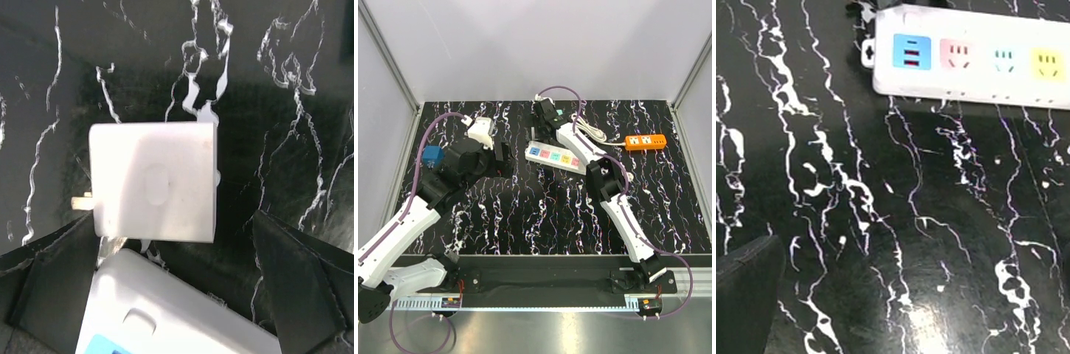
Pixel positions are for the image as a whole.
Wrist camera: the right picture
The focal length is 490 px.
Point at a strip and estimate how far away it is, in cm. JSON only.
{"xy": [1028, 75], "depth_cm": 43.9}
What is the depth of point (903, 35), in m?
0.427
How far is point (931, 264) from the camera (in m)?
0.411
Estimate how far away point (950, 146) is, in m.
0.441
